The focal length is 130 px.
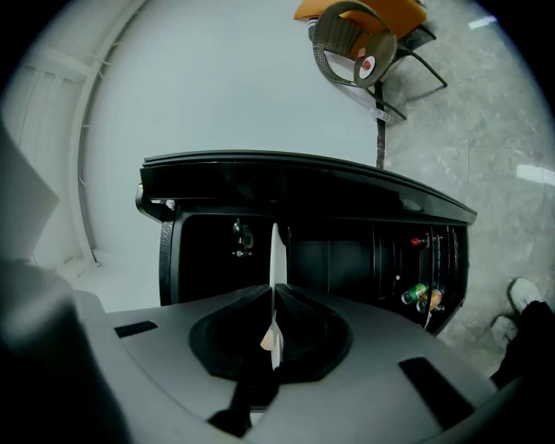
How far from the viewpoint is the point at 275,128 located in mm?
610

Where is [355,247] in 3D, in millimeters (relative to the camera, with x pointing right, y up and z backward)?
(309, -106, -465)

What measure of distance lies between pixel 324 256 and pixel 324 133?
657 millimetres

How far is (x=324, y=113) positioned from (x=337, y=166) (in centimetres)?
79.0

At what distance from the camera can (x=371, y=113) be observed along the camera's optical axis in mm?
626

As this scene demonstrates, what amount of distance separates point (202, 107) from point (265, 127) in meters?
0.393

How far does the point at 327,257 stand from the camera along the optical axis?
0.450 m

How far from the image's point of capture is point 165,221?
5.49 inches

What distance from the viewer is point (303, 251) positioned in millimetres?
446

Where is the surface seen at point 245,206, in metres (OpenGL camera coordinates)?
(-0.038, 0.017, -0.155)

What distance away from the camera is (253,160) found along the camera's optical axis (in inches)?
4.13

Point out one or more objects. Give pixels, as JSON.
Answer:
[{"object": "plate", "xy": [274, 252]}]

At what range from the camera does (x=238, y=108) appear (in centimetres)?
56.5

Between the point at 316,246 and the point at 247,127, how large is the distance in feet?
2.196

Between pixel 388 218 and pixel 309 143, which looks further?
pixel 309 143

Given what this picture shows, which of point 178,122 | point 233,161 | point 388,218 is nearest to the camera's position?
point 233,161

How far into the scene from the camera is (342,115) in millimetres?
621

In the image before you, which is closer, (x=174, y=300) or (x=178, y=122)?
(x=174, y=300)
